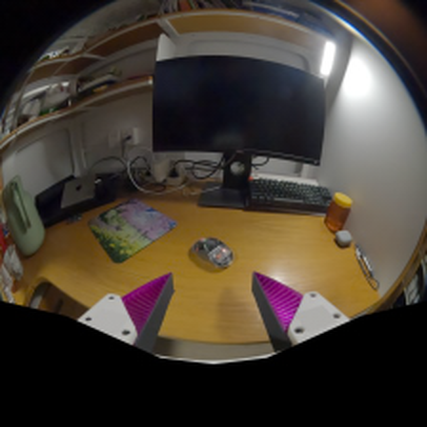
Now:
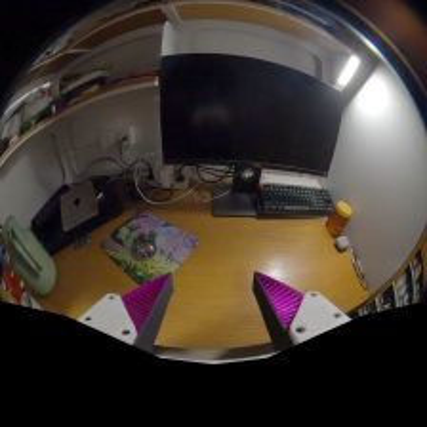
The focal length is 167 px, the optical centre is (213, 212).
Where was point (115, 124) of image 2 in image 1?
[122, 126]
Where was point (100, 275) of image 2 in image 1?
[78, 244]
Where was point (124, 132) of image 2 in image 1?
[129, 132]
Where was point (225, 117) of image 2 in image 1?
[207, 106]
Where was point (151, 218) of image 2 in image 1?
[139, 204]
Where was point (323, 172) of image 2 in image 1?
[313, 160]
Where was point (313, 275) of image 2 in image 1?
[306, 268]
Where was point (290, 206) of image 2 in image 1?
[281, 198]
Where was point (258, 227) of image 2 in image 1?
[244, 218]
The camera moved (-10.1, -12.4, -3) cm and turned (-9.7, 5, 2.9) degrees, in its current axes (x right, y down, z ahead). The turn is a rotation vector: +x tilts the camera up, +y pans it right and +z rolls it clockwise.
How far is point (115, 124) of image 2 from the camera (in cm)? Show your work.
In image 1: (122, 126)
Lens distortion: too large to triangulate
Depth ≈ 57.7 cm
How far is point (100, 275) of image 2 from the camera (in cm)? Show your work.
In image 1: (78, 244)
Lens distortion: too large to triangulate
Depth ≈ 36.8 cm
